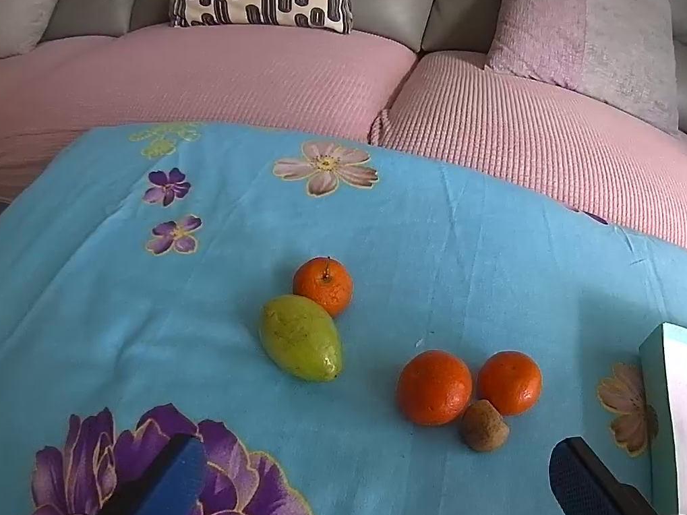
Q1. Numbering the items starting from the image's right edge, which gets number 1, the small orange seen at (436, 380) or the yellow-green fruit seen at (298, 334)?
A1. the small orange

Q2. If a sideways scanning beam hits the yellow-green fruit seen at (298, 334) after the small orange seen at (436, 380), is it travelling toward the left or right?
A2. left

